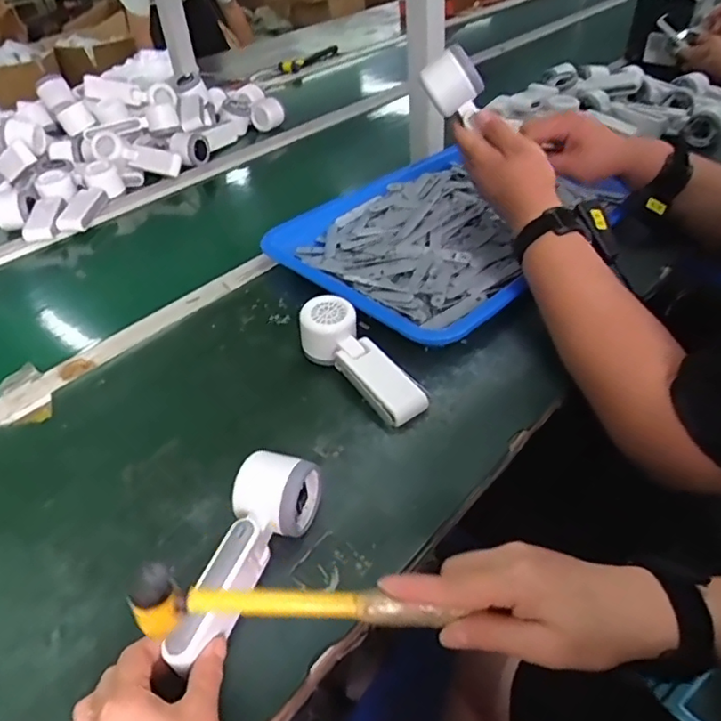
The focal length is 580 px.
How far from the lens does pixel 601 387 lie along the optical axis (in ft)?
1.850

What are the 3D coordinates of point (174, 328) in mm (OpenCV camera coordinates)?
(-216, -37, 672)

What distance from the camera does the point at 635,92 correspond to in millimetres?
1243

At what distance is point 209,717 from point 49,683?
0.470ft

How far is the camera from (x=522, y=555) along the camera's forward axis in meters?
0.332

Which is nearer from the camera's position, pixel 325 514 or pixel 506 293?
pixel 325 514

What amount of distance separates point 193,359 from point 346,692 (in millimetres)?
514

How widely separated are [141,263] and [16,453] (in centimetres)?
128.7

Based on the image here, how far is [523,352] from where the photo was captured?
617 mm

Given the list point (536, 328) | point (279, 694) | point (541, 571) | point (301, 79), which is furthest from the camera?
point (301, 79)

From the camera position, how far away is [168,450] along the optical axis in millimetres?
540

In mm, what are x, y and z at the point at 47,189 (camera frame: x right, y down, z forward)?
(-529, -290, 975)

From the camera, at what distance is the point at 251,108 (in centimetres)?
124.1

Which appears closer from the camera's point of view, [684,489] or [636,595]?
[636,595]

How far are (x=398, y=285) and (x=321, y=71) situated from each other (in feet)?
4.238

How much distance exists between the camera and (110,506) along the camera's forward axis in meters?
0.498

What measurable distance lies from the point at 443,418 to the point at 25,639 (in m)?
0.380

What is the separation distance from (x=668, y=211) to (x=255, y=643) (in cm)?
71.8

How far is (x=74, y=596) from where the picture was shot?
440mm

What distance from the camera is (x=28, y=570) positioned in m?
0.460

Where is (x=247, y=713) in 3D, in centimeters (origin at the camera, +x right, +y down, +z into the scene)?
(-7.3, 22.6, 36.9)

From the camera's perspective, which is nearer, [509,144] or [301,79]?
[509,144]

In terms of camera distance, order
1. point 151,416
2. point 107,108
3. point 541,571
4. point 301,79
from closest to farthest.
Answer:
point 541,571, point 151,416, point 107,108, point 301,79
